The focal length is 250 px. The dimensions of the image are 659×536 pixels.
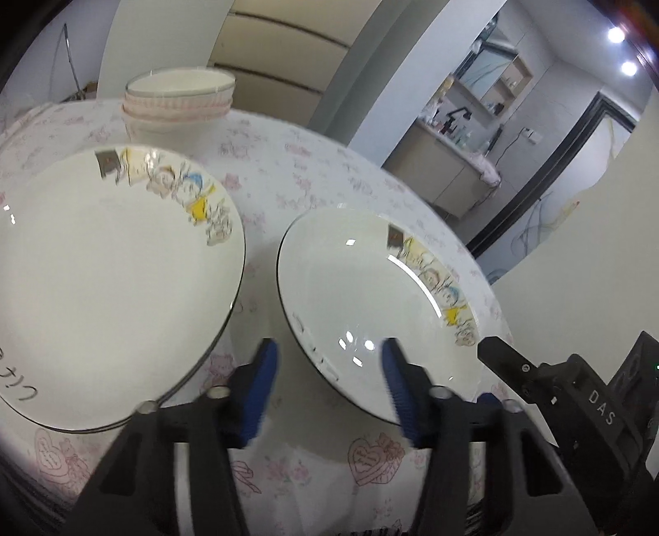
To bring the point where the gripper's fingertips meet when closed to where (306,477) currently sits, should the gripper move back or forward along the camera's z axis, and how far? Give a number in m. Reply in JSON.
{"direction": "back", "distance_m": 0.019}

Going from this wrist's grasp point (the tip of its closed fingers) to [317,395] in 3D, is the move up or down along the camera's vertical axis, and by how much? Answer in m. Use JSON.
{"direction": "down", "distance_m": 0.039}

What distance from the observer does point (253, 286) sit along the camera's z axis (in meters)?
0.177

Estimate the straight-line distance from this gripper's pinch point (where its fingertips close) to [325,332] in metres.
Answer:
0.052

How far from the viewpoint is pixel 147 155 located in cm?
15.0

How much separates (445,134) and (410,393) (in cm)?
195.2

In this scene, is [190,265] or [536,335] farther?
[536,335]

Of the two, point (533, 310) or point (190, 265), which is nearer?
point (190, 265)

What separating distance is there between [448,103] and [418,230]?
5.299 ft

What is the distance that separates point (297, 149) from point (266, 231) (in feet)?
0.700

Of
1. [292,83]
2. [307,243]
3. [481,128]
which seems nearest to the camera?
[307,243]

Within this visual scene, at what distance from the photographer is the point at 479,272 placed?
1.324 ft

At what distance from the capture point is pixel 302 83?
813mm

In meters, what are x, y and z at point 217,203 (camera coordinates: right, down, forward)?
(-0.079, -0.053, 0.161)

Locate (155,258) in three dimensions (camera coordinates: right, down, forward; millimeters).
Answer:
(-113, -13, 137)

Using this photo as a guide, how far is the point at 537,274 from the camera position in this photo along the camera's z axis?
352 millimetres

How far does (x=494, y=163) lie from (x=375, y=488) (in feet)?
7.206

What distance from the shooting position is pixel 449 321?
0.779 feet

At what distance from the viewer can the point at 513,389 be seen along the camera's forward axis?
10.4cm

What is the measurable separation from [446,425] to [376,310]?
0.542 ft

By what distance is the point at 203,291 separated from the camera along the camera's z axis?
13.2 centimetres

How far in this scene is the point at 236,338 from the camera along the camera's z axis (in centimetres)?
14.7

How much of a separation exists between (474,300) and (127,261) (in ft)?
1.318

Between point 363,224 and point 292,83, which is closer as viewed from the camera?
point 363,224

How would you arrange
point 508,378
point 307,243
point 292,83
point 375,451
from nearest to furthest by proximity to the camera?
point 508,378 → point 375,451 → point 307,243 → point 292,83

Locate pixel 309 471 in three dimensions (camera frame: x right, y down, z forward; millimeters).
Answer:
(-11, 111, 115)

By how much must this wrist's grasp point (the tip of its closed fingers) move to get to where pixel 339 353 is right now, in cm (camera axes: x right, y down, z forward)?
(0.8, 1.9, 4.5)
